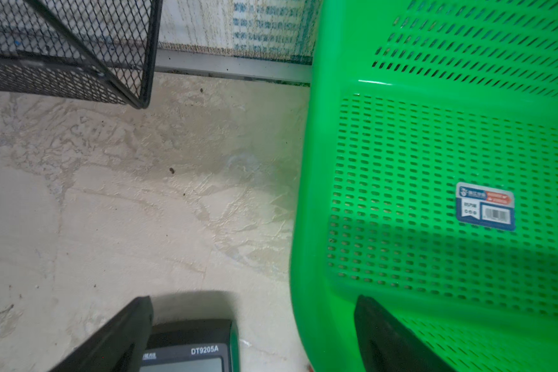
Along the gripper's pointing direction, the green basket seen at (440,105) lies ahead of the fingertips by 6 in.
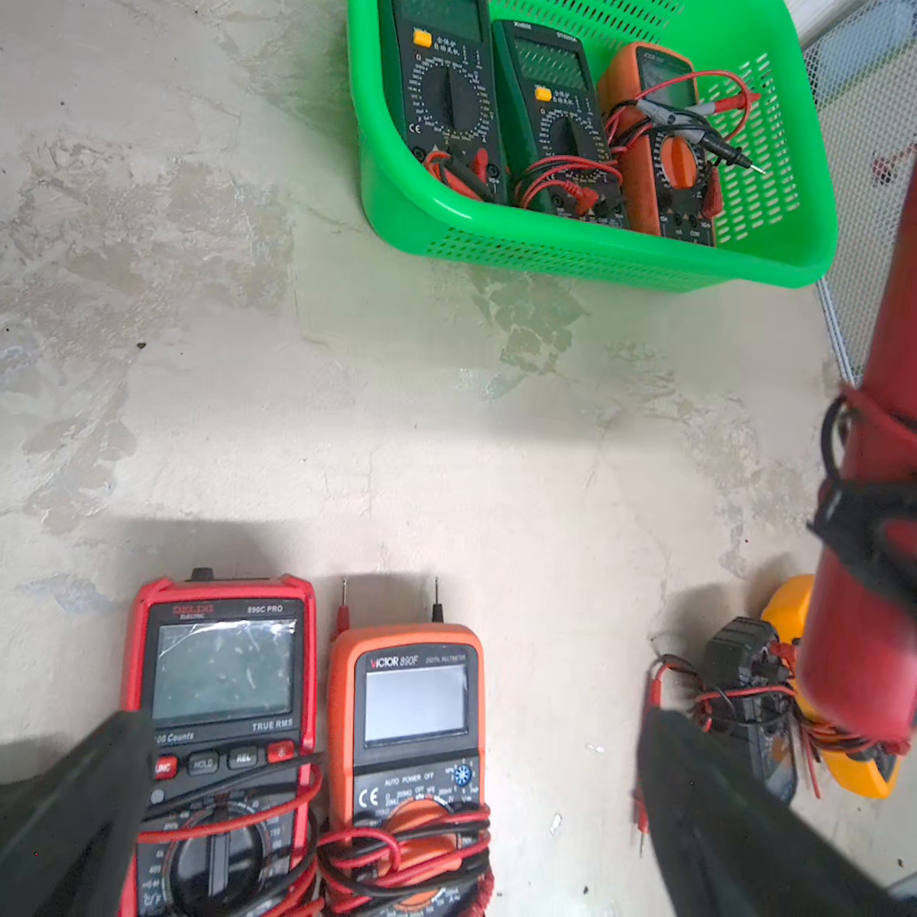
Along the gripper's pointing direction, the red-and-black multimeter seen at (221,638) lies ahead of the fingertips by 4 in.
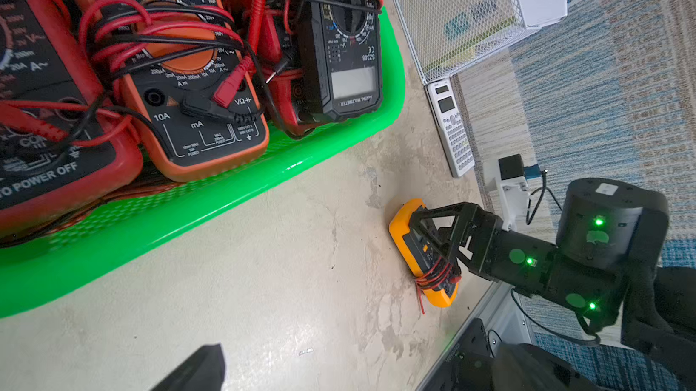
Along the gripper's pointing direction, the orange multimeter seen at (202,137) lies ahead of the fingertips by 4 in.
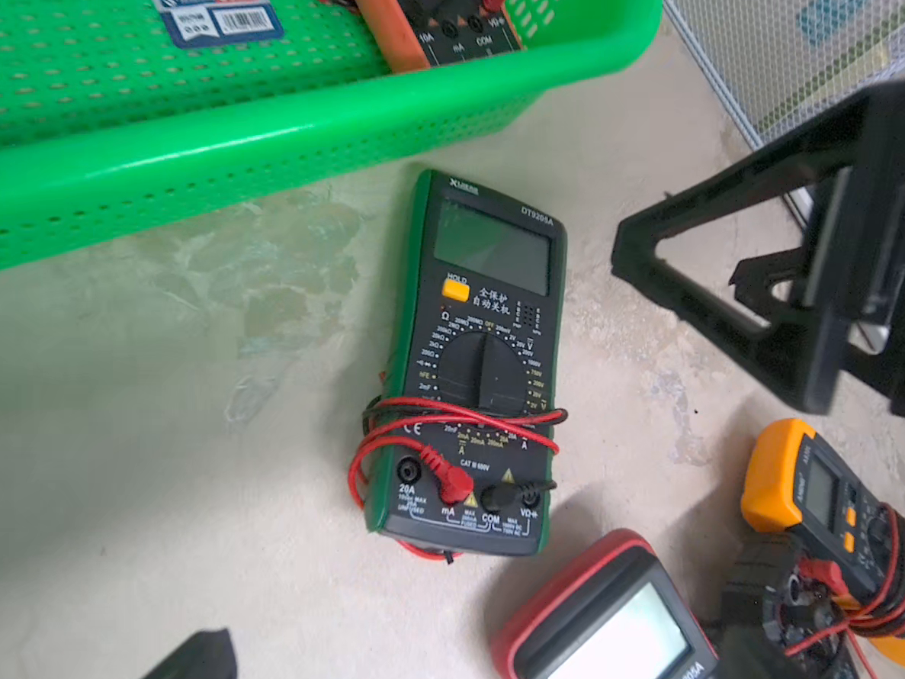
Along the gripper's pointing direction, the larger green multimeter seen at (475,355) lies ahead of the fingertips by 6 in.
